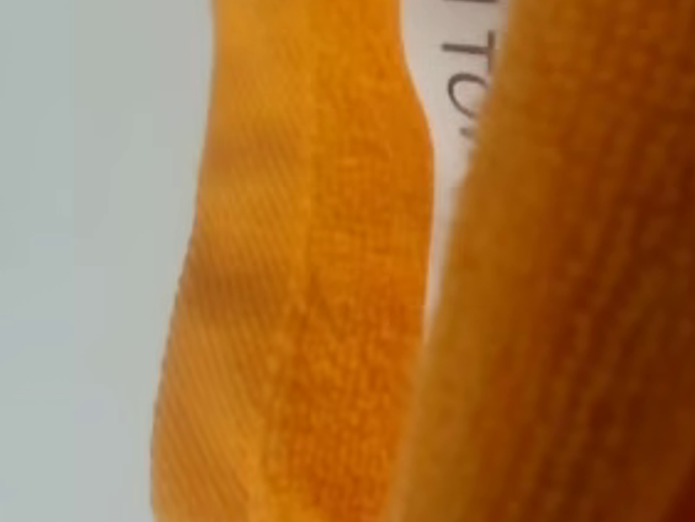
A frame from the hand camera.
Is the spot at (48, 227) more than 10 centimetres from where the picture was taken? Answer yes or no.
Yes
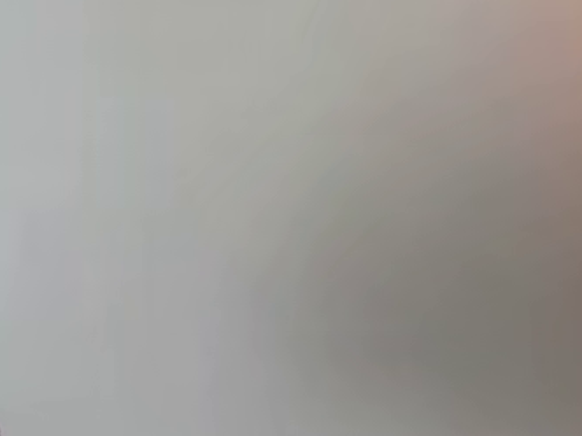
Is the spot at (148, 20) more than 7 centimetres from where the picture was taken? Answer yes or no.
Yes
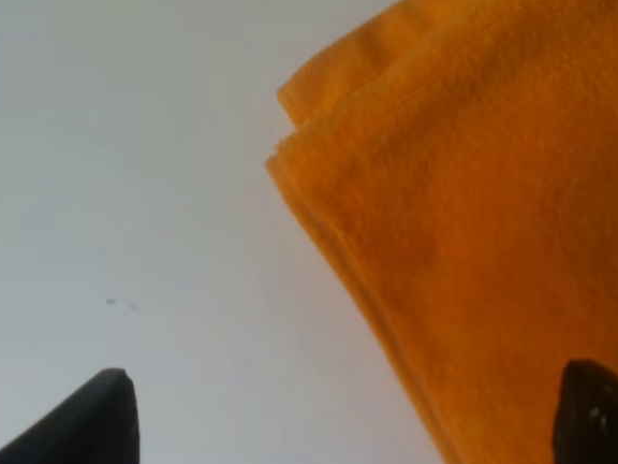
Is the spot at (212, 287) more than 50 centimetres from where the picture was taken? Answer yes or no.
No
